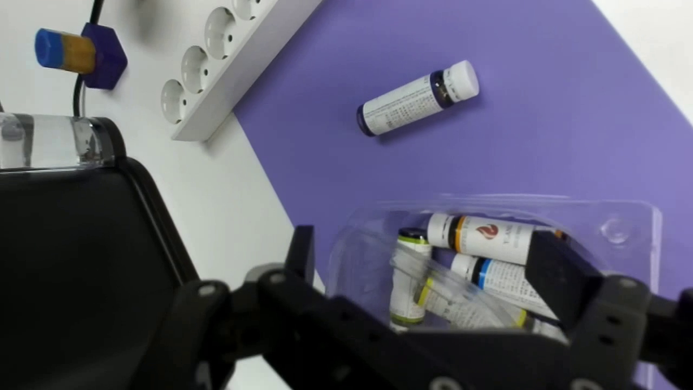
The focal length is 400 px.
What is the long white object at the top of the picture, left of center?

A power strip

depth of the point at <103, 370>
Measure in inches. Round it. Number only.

14

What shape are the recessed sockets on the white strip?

The sockets are round.

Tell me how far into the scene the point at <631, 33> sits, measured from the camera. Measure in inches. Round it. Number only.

8

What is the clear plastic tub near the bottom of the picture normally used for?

Holding or storing things

